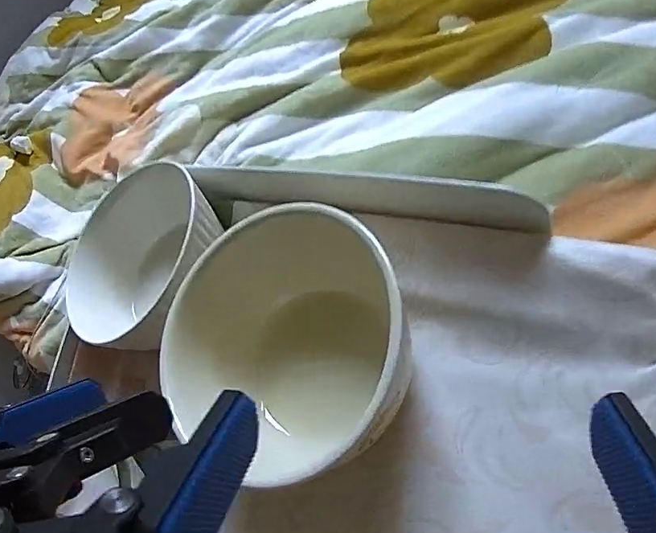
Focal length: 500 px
1. For this image, determine the depth of the can @ x=332, y=349. [centimetres] Number only.
can't see any can
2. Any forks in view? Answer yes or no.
no
3. Point x=461, y=363 vs the flowered quilt @ x=501, y=43, which is nearer the lens?
point x=461, y=363
